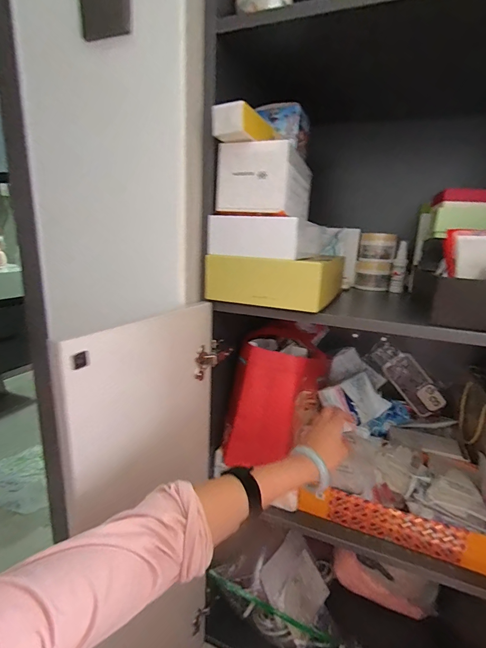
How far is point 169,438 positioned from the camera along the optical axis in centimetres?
52.1

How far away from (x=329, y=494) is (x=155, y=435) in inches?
14.11

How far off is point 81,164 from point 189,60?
30.4 cm

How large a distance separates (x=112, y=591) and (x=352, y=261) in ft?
2.597

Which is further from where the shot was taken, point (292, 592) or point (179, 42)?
point (292, 592)

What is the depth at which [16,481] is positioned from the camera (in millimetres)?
1231

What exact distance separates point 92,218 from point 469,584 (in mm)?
1003

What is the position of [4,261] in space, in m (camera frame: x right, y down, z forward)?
(-1.588, -0.414, 2.195)

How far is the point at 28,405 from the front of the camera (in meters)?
2.040

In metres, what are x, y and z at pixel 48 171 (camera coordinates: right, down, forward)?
(-0.366, -0.286, 0.622)

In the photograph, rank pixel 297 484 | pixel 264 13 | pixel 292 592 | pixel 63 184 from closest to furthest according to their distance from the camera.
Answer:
pixel 297 484
pixel 264 13
pixel 63 184
pixel 292 592

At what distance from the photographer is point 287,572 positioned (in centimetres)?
82.7

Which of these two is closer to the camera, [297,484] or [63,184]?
[297,484]

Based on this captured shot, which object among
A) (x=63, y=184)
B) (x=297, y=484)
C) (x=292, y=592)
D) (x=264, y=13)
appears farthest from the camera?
(x=292, y=592)

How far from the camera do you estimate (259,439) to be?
2.087 ft

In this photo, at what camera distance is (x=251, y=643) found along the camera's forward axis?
2.616ft

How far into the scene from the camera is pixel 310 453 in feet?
1.621

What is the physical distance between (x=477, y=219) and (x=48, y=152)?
0.783 metres

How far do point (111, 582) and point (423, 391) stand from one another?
2.810 ft

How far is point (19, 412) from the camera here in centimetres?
197.7

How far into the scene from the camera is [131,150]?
694 mm

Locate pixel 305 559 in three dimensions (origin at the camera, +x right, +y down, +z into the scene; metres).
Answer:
(0.173, 0.650, 0.896)

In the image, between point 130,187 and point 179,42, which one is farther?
point 130,187
